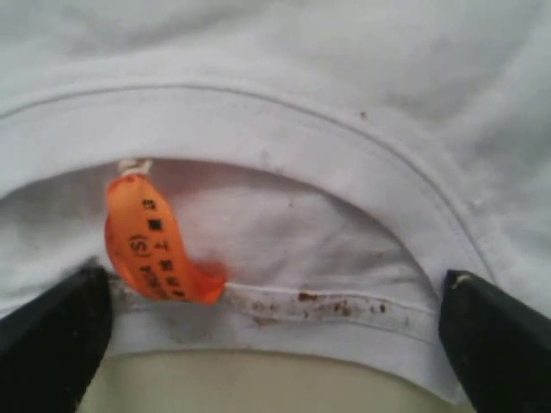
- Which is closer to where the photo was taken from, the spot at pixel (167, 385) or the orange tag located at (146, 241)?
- The orange tag located at (146, 241)
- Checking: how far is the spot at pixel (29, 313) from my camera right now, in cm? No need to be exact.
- Approx. 9 centimeters
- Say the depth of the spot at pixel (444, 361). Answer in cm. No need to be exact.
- Approx. 13 centimeters
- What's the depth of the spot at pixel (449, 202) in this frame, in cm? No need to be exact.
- Approx. 11 centimeters
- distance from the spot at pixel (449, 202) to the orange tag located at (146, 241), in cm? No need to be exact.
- Approx. 8 centimeters
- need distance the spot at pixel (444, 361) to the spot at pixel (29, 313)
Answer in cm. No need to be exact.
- Approx. 11 centimeters
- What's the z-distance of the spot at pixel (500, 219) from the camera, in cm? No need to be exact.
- Approx. 12 centimeters
